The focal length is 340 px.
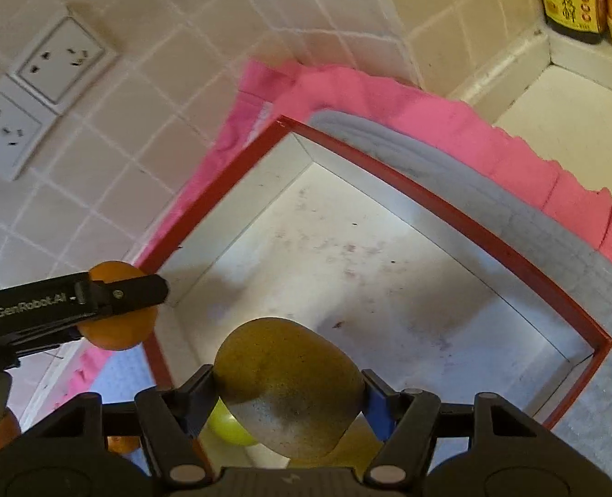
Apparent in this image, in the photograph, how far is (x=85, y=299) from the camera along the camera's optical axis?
12.5 centimetres

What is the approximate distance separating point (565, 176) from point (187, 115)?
36.1cm

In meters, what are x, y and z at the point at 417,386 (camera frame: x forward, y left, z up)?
(0.197, -0.072, -0.085)

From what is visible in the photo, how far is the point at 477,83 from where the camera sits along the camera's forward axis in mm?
274

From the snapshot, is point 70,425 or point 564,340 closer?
point 70,425

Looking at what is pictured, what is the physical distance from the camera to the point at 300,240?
0.300 meters

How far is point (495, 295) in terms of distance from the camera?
0.199m

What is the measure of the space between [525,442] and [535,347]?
5.87 inches

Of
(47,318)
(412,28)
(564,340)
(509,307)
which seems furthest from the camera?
(412,28)

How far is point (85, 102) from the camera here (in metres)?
0.272

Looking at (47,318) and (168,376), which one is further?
(168,376)

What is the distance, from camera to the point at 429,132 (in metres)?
0.248

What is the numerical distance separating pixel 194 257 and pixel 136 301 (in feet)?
0.551

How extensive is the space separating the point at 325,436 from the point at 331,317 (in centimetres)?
14.5

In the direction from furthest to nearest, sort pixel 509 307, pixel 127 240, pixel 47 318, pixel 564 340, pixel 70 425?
1. pixel 127 240
2. pixel 509 307
3. pixel 564 340
4. pixel 47 318
5. pixel 70 425

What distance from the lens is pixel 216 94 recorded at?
350 mm

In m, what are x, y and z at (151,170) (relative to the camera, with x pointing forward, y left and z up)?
(0.355, 0.172, 0.093)

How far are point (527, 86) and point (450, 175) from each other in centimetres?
20.6

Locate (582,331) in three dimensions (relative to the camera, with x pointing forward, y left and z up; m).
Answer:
(0.122, -0.133, -0.034)

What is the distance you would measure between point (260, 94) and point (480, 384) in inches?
13.65

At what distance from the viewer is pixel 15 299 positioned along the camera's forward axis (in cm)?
9.9

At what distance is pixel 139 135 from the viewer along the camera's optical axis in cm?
32.6

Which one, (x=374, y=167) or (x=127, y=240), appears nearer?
(x=374, y=167)
